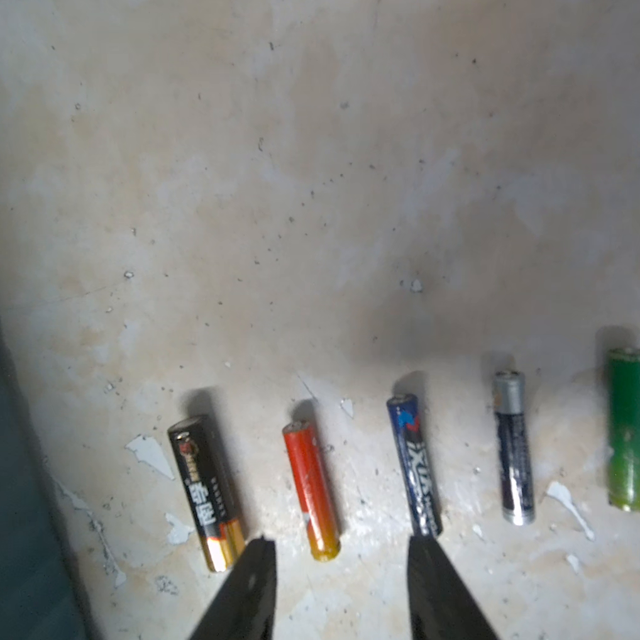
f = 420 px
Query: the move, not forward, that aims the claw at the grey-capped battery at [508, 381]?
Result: Right 5 centimetres; up 2 centimetres
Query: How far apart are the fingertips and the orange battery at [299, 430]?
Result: About 5 centimetres
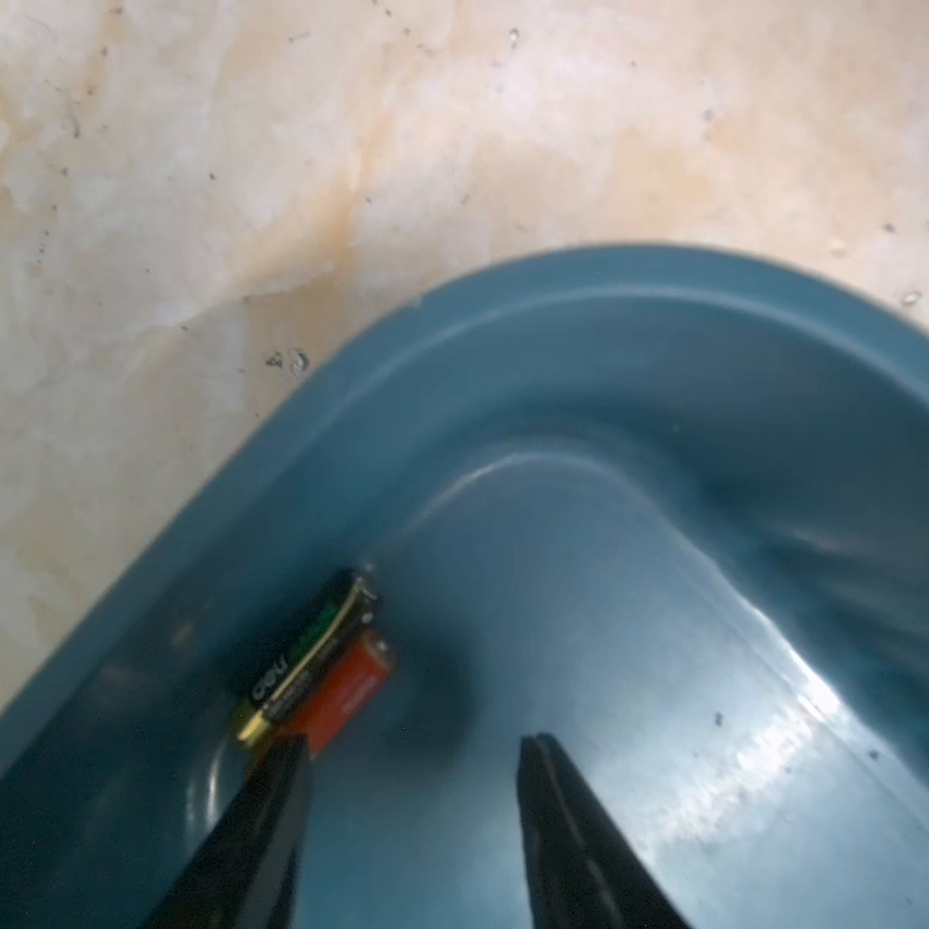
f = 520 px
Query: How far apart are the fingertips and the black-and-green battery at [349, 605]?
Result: About 3 centimetres
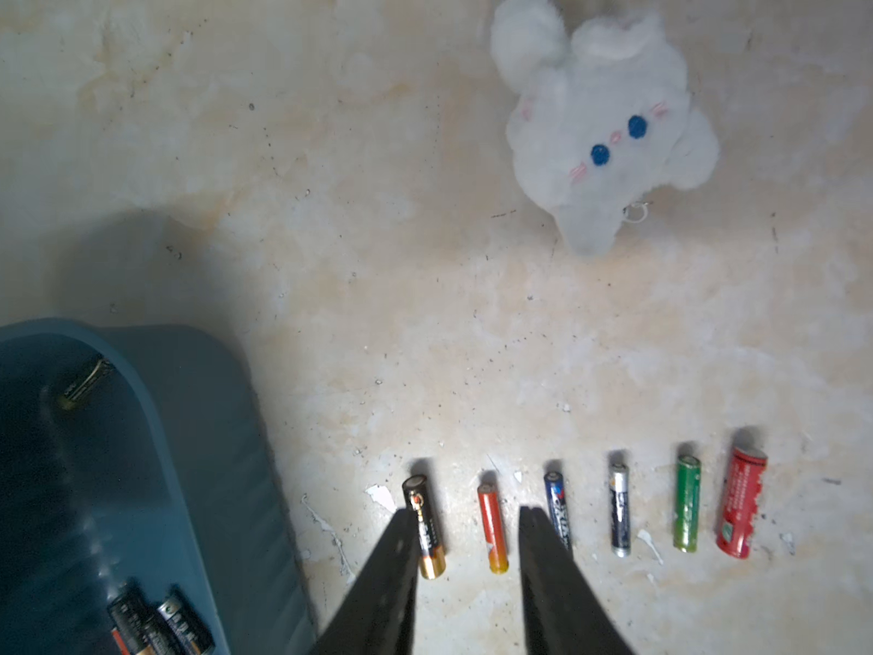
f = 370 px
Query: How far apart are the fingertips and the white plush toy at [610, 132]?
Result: About 13 centimetres
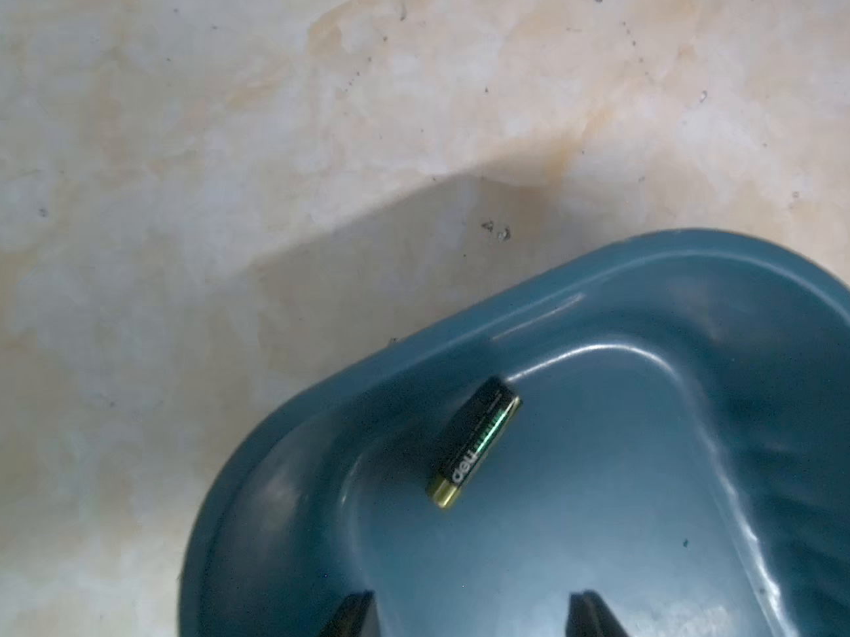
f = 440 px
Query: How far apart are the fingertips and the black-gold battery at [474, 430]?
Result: About 6 centimetres
